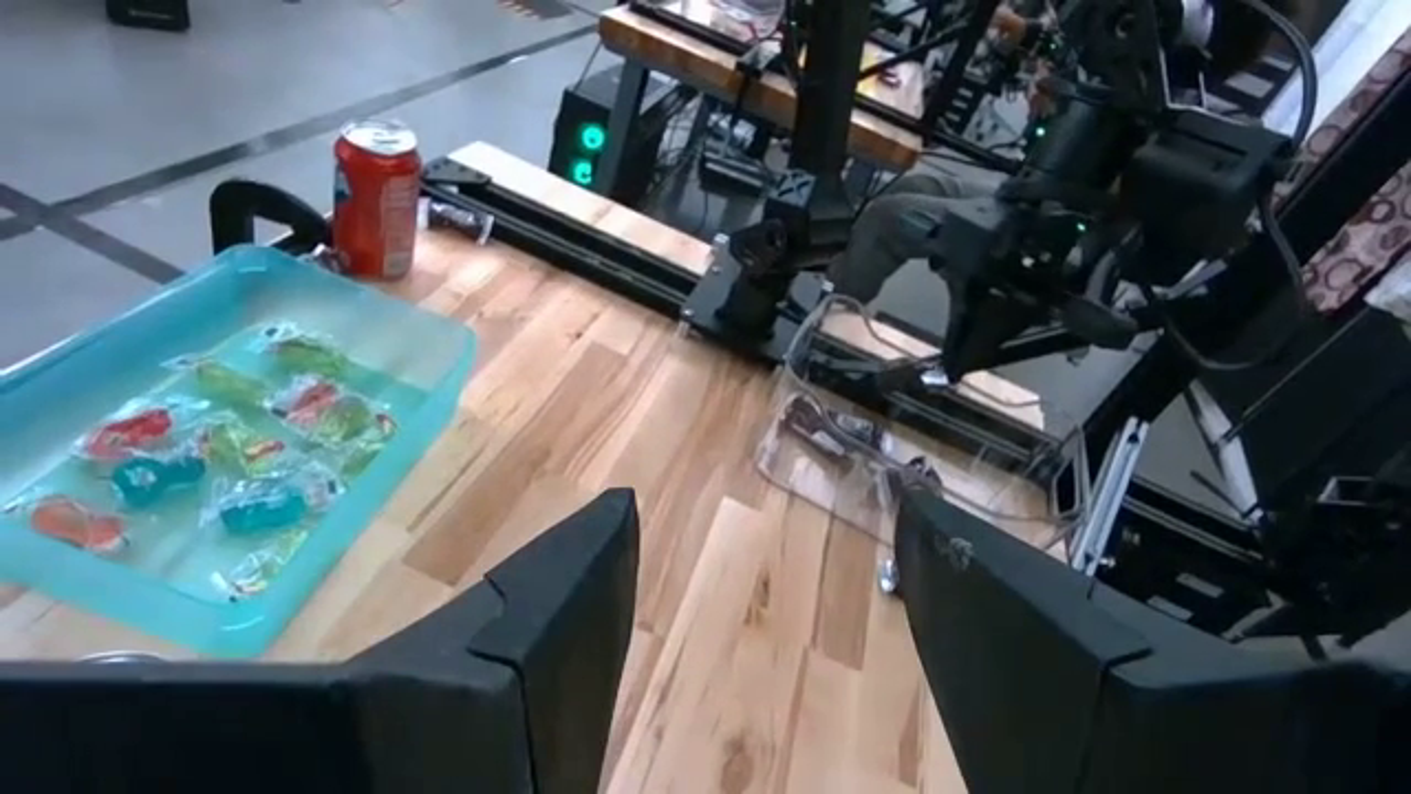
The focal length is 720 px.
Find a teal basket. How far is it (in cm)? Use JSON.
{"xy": [256, 287], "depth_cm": 52.5}
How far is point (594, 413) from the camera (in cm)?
59.3
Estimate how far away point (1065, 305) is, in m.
0.471
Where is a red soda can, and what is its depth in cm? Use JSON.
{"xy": [375, 151], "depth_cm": 55.4}
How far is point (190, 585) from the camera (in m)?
0.386
